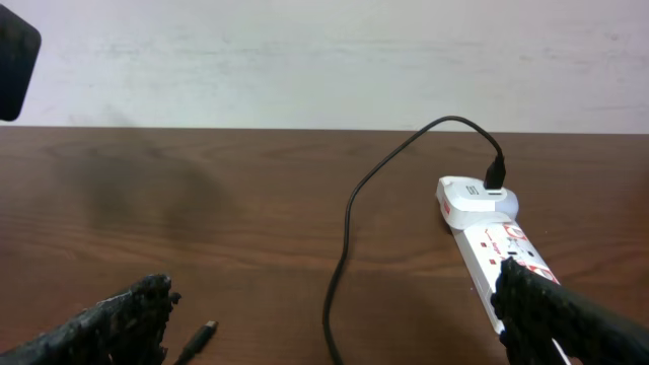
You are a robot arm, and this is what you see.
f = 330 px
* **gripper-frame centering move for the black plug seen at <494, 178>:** Right 16.6 centimetres, down 5.9 centimetres
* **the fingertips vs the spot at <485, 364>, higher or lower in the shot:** Higher
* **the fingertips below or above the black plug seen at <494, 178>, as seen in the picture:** Below
